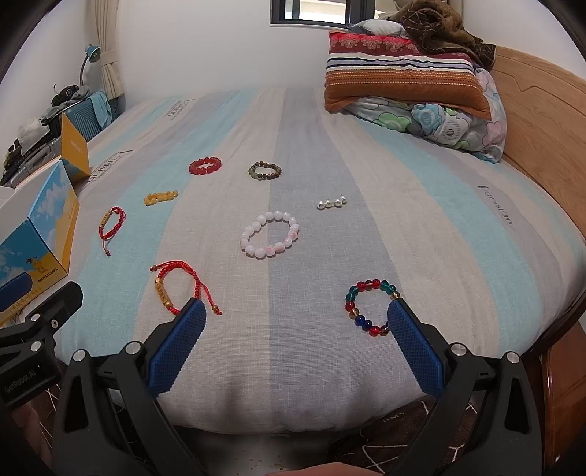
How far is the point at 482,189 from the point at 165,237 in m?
0.66

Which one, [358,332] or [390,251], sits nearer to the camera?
[358,332]

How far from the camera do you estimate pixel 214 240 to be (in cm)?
27.0

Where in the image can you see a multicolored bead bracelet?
(368,308)

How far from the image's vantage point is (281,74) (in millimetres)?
1007

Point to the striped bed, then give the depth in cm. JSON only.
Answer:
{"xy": [330, 154], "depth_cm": 47.8}

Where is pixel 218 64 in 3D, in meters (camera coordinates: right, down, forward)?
(-0.448, -0.969, 0.919)

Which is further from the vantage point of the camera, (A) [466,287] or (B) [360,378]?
(A) [466,287]

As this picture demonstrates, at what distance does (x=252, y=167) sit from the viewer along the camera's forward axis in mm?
402

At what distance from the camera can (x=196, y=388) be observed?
0.487 ft

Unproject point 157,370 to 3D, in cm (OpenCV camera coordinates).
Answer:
(-4.8, 4.5, 5.6)

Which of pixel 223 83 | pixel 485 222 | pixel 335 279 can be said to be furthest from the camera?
pixel 223 83

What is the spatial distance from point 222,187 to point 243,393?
30.9cm

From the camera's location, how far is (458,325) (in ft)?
0.63

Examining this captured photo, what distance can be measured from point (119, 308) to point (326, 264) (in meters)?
0.25

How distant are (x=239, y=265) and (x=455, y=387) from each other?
234 mm

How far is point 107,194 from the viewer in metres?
0.34

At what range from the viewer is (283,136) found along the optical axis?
0.56 m

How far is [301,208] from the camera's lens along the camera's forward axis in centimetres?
32.3

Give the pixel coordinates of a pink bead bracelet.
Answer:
(270, 234)
